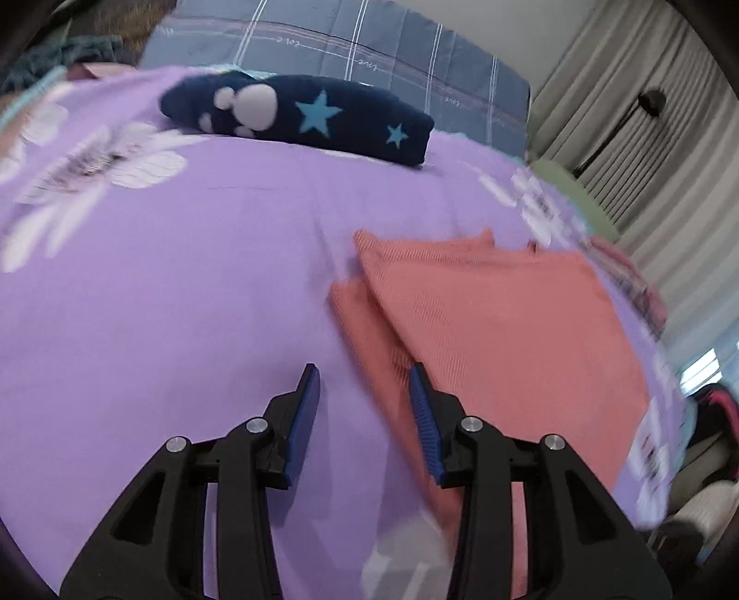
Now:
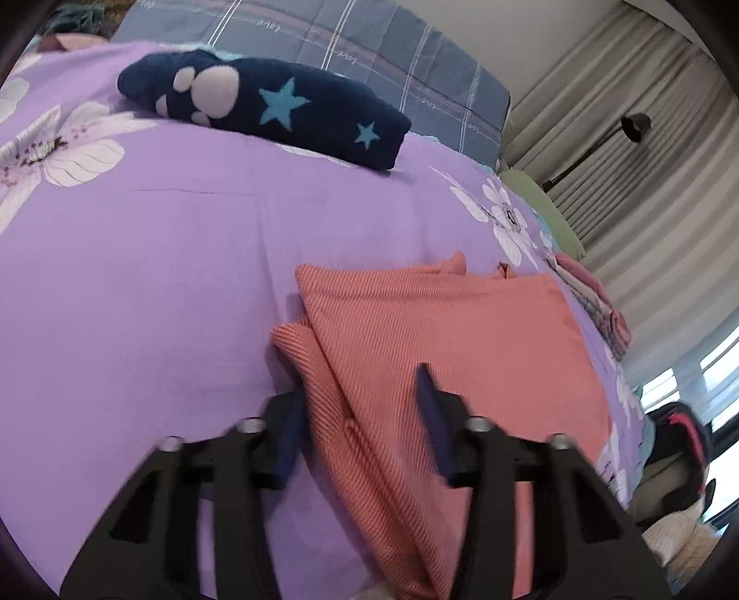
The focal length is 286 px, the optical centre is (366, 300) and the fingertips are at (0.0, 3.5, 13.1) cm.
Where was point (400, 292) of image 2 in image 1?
[440, 259]
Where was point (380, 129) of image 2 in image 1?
[408, 129]
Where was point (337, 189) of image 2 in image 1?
[377, 184]
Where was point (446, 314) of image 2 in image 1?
[481, 281]
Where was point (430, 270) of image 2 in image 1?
[464, 243]
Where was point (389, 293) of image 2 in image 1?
[431, 259]
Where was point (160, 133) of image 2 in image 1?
[212, 145]
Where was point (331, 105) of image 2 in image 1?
[361, 112]
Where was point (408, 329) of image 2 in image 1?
[448, 293]
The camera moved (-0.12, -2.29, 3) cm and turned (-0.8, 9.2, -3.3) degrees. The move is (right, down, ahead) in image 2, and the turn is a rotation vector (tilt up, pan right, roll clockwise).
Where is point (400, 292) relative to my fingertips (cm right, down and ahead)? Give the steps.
Match in image 1: (440, 259)
Lens distortion: small
Corrected for the turn = (440, 259) rotated by (0.8, -9.2, 3.3) degrees = (395, 259)
Disparity in y = 259 − 292 = -33 px
Pixels from centre = 259 − 300 = -41 px
Depth = (focal length × move down − pixels from centre × move ahead) / disparity = (286 × (-2.29) − (-41) × 3) / (-33) = (-654.94 − (-123)) / (-33) = -531.94 / (-33) = 16.1 cm
Right of the camera = (x − centre x) × depth / focal length = (400 − 366) × 16.1 / 286 = 1.9 cm
Down from the camera = (y − centre y) × depth / focal length = (292 − 300) × 16.1 / 286 = -0.5 cm
Offset = (right, down, depth) − fingertips = (1.9, -0.5, 16.1) − (0.0, 3.5, 13.1) = (1.9, -4.0, 3.0) cm
Between the fingers? no
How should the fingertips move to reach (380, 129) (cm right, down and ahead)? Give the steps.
Match in image 1: (408, 129)
Lens distortion: too large to triangulate
Depth by eye ≈ 24.9 cm
Right of the camera ≈ 1.4 cm
Down from the camera ≈ -17.2 cm
Offset = (right, down, depth) − fingertips = (1.4, -17.2, 24.9) − (0.0, 3.5, 13.1) = (1.4, -20.7, 11.8) cm
Between the fingers? no
